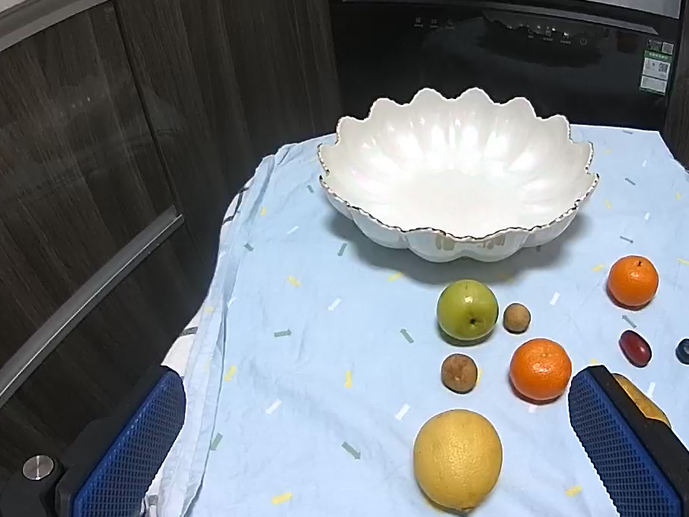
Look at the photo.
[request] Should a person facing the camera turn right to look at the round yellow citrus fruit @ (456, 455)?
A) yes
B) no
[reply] B)
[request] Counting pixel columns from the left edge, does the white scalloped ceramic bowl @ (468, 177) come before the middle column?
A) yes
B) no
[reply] B)
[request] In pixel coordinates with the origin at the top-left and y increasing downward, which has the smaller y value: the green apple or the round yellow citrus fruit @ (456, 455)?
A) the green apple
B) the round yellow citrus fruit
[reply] A)
